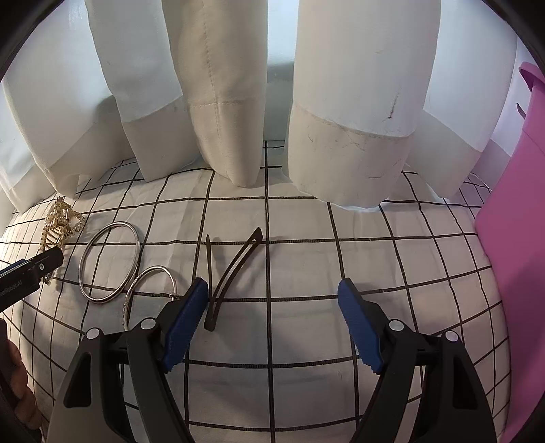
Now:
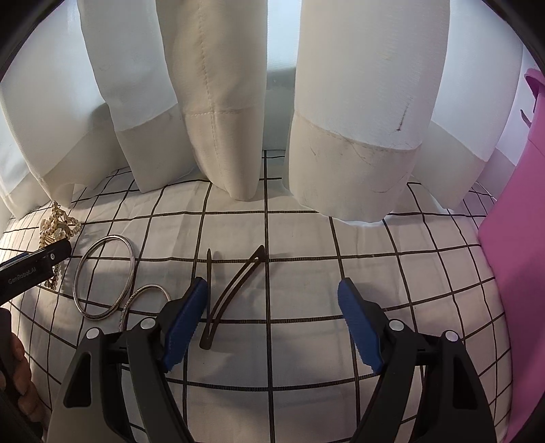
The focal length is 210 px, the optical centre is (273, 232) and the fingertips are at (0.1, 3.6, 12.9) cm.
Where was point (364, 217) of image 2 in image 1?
[361, 203]
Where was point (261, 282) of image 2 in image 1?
[261, 262]
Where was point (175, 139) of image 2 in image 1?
[179, 129]
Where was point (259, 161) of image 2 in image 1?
[260, 150]
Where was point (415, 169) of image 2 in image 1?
[410, 158]
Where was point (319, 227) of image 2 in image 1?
[318, 211]
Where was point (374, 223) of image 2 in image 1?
[370, 209]
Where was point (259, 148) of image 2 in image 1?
[260, 137]
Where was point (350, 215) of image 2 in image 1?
[347, 200]
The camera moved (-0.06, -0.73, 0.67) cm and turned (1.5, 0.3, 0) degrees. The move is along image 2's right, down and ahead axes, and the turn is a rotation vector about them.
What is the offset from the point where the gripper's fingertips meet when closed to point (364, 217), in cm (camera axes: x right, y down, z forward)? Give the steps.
In image 1: (361, 203)
Lens distortion: small
Corrected for the turn = (361, 203) rotated by (-1.5, -0.3, 0) degrees = (359, 209)
Parallax in y = 209 - 217 = -8 px, too small to triangulate
Depth ≈ 13.9 cm
Right of the camera ≈ 6.5 cm
Down from the camera ≈ -1.1 cm
From the fingertips = (right, down, depth) - fingertips = (6.5, -1.1, 13.9) - (0.1, 3.6, 12.9) = (6.4, -4.7, 1.0) cm
Would the fingertips close on that exact spot? no
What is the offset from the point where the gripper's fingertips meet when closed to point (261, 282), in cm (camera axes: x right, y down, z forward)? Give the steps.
In image 1: (261, 262)
Lens distortion: small
Corrected for the turn = (261, 262) rotated by (-1.5, -0.3, 0) degrees = (260, 268)
Parallax in y = 268 - 282 = -14 px
Pixels from centre = 268 - 232 = 36 px
Depth = (focal length · move down - pixels from centre · move ahead) / parallax = (210 · (-0.73) - 36 · 0.67) / (-14) = (-153.3 - 24.12) / (-14) = -177.42 / (-14) = 12.7 cm
Right of the camera = (x - centre x) · depth / focal length = (261 - 273) · 12.7 / 210 = -0.7 cm
Down from the camera = (y - centre y) · depth / focal length = (282 - 232) · 12.7 / 210 = 3.0 cm
From the fingertips = (right, down, depth) - fingertips = (-0.7, 3.0, 12.7) - (0.1, 3.6, 12.9) = (-0.8, -0.6, -0.2) cm
Would the fingertips close on that exact spot? yes
